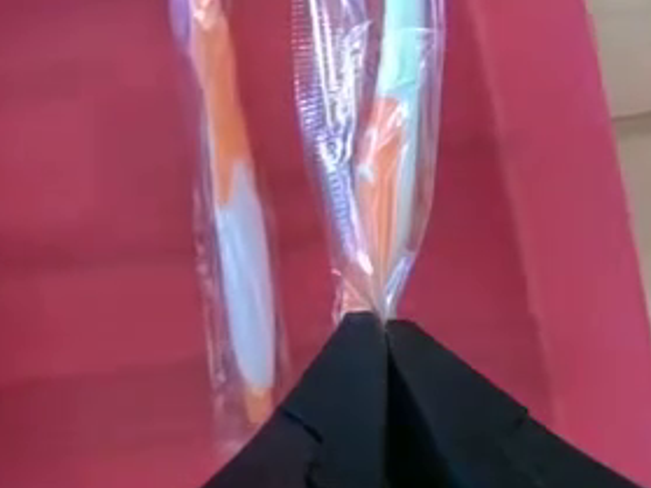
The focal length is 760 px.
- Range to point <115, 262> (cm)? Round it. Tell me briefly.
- Close to 21 centimetres.
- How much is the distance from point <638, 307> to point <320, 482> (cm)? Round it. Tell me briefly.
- Straight line: 16 centimetres.
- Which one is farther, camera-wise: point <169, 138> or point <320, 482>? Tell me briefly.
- point <169, 138>
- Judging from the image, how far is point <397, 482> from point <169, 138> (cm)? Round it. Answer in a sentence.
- The distance is about 14 centimetres.
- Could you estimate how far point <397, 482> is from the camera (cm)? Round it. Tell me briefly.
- Roughly 9 centimetres.
